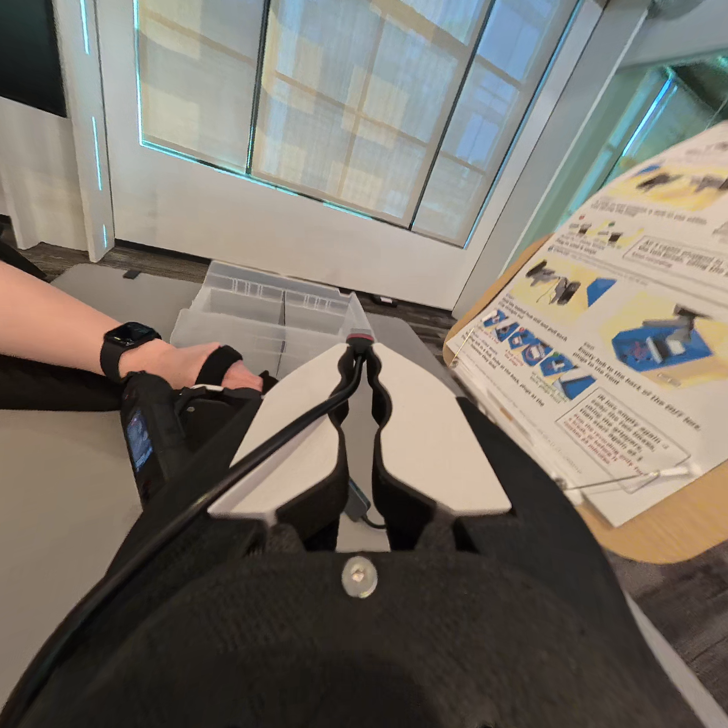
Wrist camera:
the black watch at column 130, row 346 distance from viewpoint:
35 cm
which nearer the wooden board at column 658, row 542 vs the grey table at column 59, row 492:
The wooden board
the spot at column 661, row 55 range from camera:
220 cm
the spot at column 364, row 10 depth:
212 cm
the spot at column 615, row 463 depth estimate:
27 cm
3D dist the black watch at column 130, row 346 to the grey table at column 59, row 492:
15 cm
